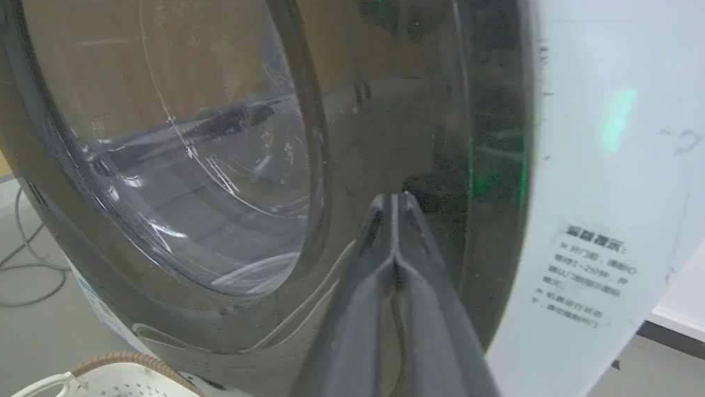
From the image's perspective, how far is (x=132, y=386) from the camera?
1.395 ft

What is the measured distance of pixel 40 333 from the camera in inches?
24.47

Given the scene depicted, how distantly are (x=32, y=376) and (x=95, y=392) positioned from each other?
0.235 m

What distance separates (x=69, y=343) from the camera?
0.611m

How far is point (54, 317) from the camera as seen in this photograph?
0.652m

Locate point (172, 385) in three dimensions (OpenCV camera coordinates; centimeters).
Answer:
(-19.8, 20.6, 40.1)

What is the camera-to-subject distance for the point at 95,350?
0.604 metres

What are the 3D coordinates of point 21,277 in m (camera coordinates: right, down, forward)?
(-0.650, 0.156, 0.717)

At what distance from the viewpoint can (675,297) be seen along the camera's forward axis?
591 mm

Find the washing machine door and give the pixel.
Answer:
[236, 166]

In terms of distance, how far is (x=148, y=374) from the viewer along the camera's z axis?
0.413 metres

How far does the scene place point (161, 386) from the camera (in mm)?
411
